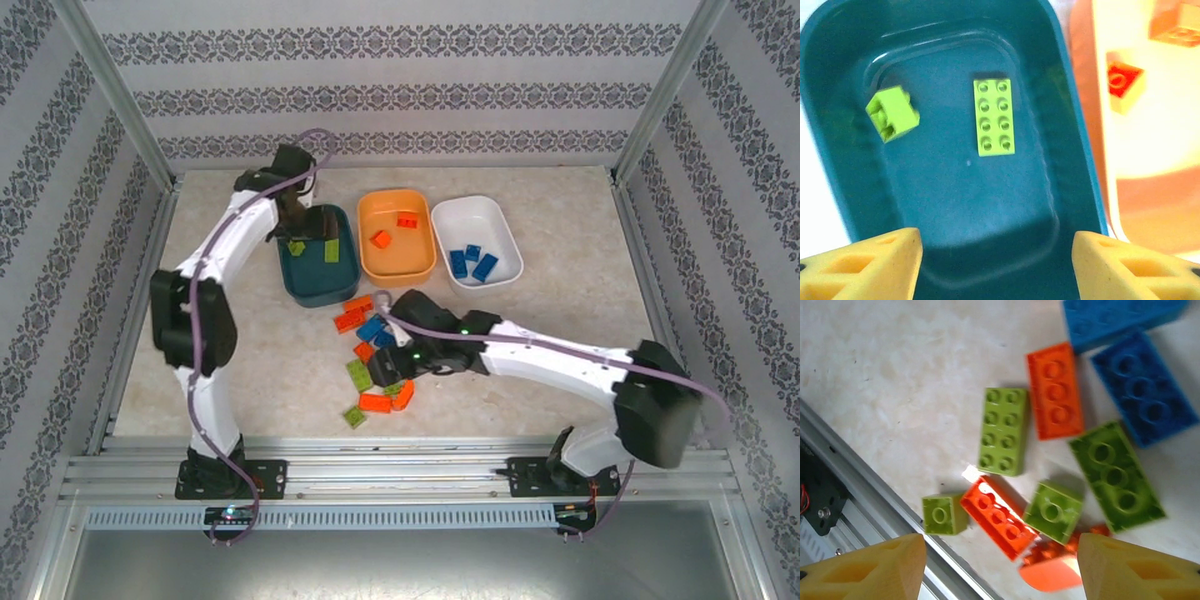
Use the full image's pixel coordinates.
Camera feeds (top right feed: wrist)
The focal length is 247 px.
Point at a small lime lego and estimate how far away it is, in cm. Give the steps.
Pixel: (893, 114)
Edges: (880, 90), (904, 134)
Size in the image = √((904 - 880)² + (134 - 90)²) = 50 px
True size ≈ 3.5 cm
Depth = focal length · true size / size in the image = 247 · 3.5 / 50 = 17.3 cm
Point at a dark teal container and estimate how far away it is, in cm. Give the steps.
Pixel: (838, 125)
Edges: (818, 150), (1090, 150)
Size in the image = 1090 - 818 = 272 px
True size ≈ 17.0 cm
Depth = focal length · true size / size in the image = 247 · 17.0 / 272 = 15.4 cm
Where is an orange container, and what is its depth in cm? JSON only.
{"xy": [1149, 182], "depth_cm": 24.6}
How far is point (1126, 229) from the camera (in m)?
0.221
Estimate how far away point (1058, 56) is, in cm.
16.2
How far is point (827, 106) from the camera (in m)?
0.154
